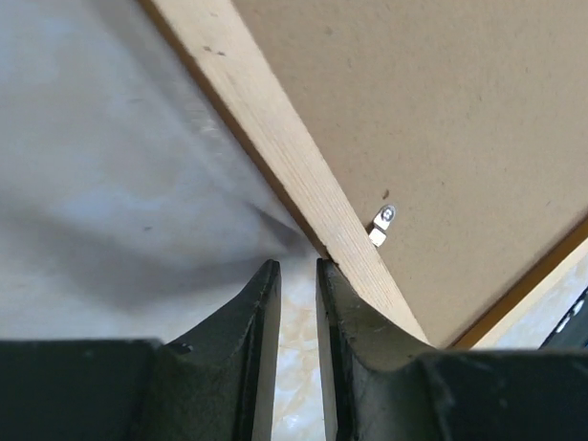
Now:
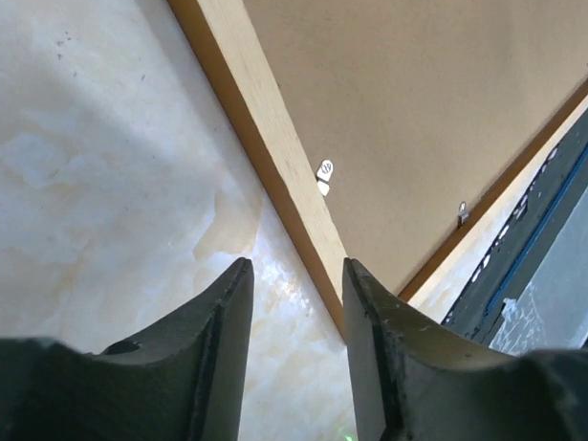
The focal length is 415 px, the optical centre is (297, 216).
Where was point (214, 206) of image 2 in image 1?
hidden
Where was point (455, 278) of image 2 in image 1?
[532, 335]
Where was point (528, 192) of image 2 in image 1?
out of view
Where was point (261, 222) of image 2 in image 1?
hidden
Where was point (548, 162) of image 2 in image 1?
out of view
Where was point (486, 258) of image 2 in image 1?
[578, 305]
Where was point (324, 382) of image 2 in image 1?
out of view
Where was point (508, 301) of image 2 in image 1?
out of view
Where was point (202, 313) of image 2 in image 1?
on the gripper
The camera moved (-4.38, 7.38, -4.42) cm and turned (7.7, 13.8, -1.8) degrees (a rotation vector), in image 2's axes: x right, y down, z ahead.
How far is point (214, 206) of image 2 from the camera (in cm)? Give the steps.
Same point in image 1: hidden, so can't triangulate
Depth ≈ 17.2 cm
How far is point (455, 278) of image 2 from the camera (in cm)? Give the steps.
Same point in image 1: (532, 335)
Lens distortion: small
Corrected for the turn = (532, 335) rotated by (-7.7, -13.8, 1.8) degrees = (417, 389)
Parallax in y = 389 - 278 = 111 px
Pixels from centre = 389 - 216 = 173 px
Depth = (focal length * move down - pixels from centre * move ahead) / parallax = (415 * 7.38 - 173 * (-4.42)) / 111 = (3062.7 - (-764.66)) / 111 = 3827.36 / 111 = 34.5 cm
